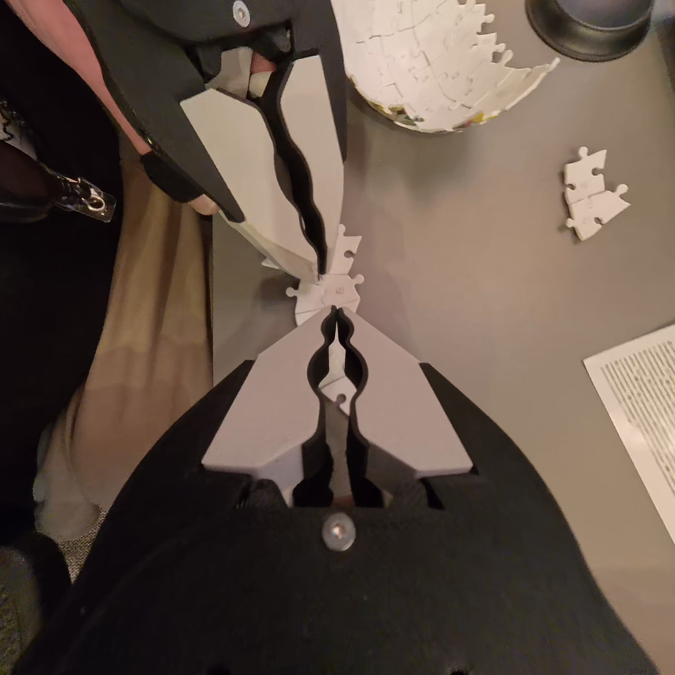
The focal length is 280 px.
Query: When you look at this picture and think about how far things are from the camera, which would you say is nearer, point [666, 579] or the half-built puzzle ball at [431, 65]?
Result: point [666, 579]
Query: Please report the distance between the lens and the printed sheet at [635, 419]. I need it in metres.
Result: 0.167
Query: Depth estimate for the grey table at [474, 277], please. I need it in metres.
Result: 0.180
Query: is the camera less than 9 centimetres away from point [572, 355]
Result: nope
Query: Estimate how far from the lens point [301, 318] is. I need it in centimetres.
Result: 17.3
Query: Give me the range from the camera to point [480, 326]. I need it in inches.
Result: 6.9
